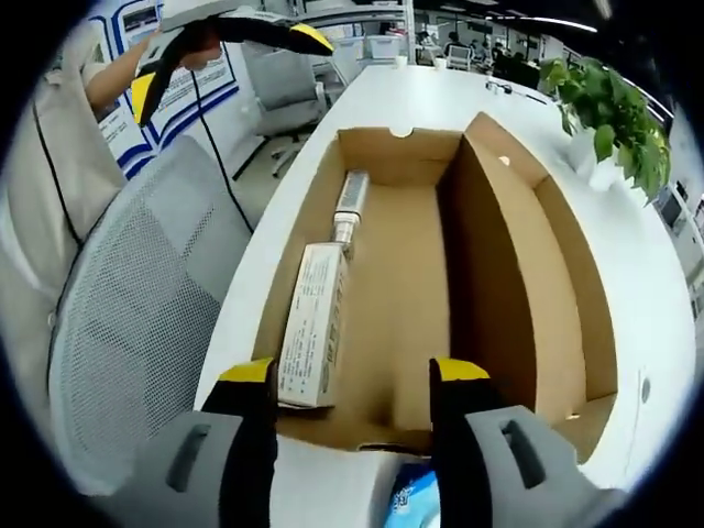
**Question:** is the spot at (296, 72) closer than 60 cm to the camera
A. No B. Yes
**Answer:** A. No

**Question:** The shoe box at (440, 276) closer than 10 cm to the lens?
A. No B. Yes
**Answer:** A. No

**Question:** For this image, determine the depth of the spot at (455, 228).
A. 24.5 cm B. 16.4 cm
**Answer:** A. 24.5 cm

